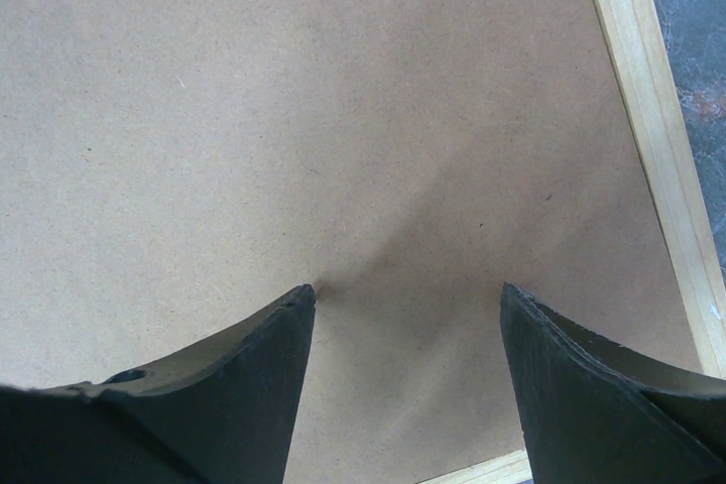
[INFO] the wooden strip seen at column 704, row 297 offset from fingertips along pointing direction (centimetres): 0.6
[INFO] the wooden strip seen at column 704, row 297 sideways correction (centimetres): 11.3 to the right
